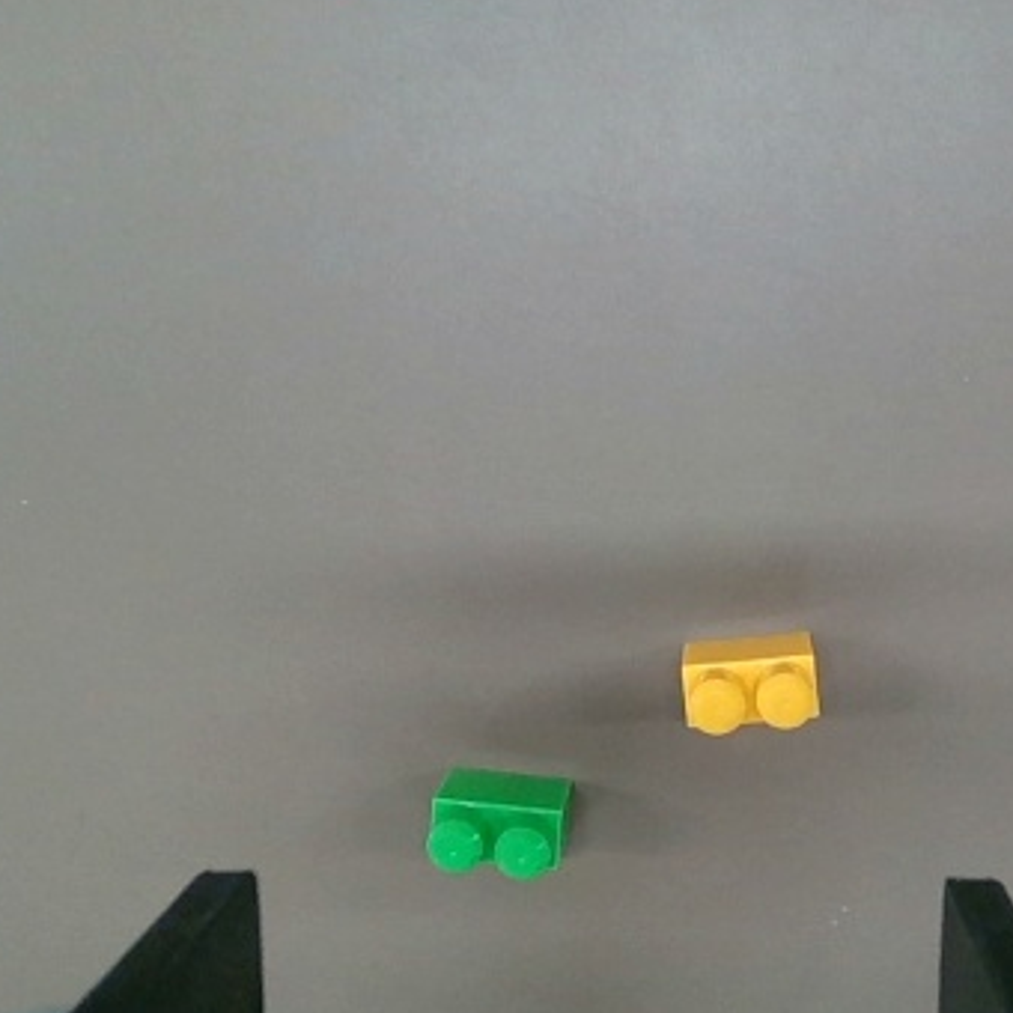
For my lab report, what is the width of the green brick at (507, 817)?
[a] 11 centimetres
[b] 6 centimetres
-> b
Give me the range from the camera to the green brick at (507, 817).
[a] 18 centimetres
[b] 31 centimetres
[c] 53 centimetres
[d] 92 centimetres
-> c
